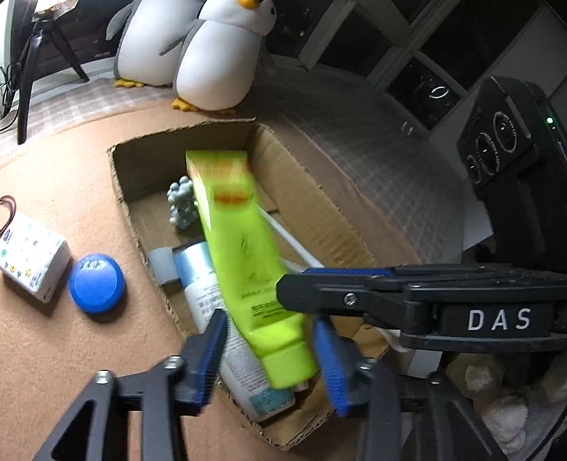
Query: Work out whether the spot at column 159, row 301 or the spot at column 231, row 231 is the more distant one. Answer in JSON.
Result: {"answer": "spot at column 159, row 301"}
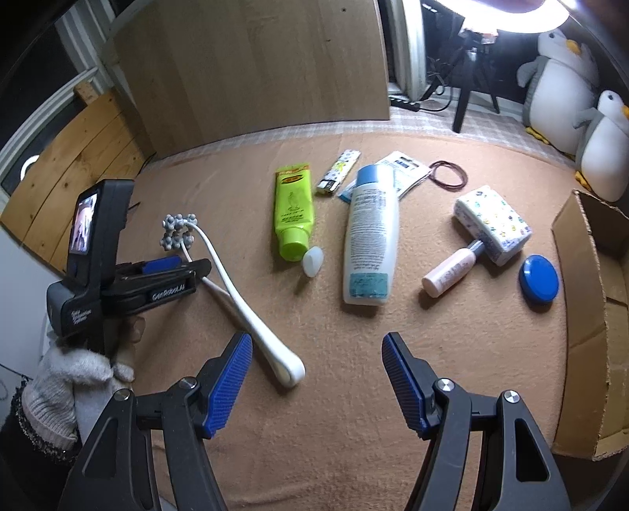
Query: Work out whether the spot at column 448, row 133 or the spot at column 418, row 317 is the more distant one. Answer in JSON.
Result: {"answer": "spot at column 448, row 133"}
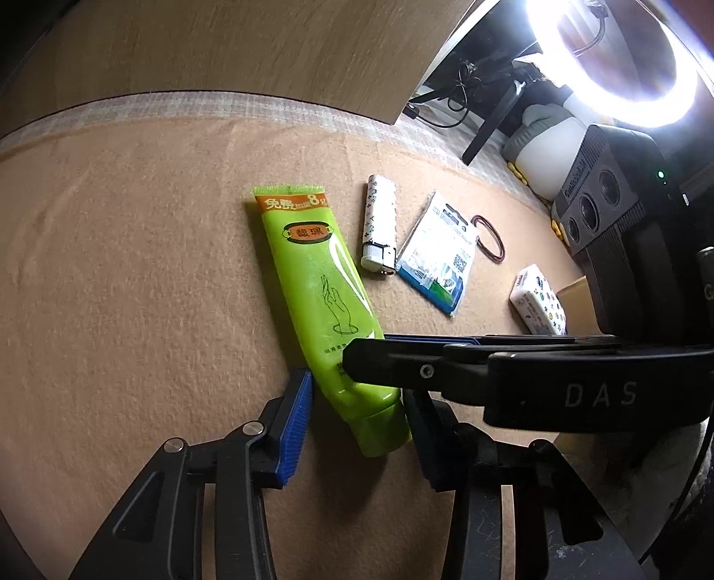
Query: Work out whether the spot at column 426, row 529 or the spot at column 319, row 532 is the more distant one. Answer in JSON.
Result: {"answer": "spot at column 426, row 529"}
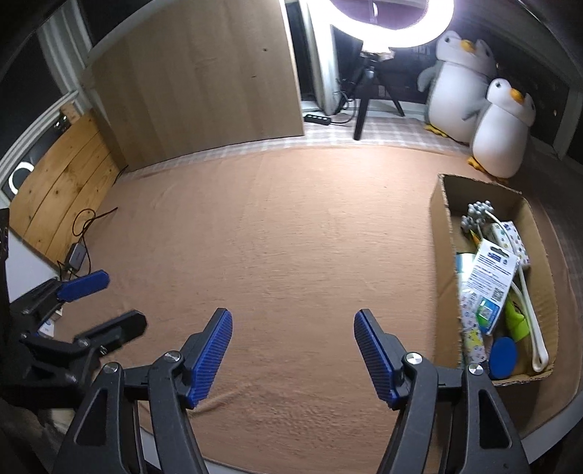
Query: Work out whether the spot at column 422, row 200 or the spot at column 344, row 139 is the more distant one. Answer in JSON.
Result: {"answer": "spot at column 344, row 139"}
